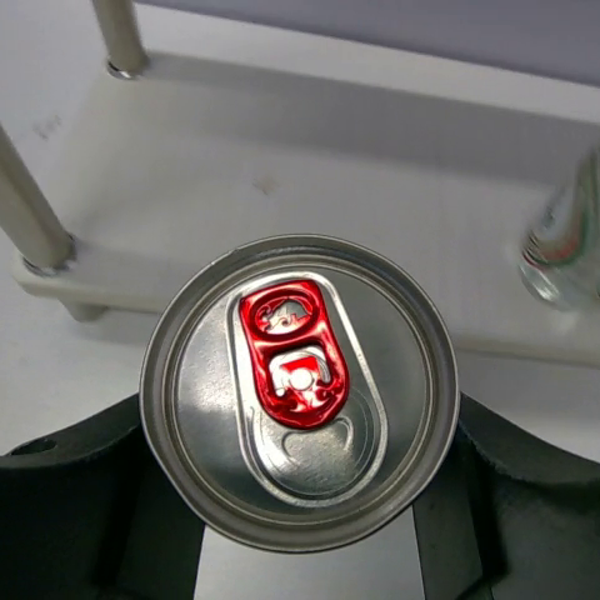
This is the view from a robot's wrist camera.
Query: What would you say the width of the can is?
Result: 5.6 cm
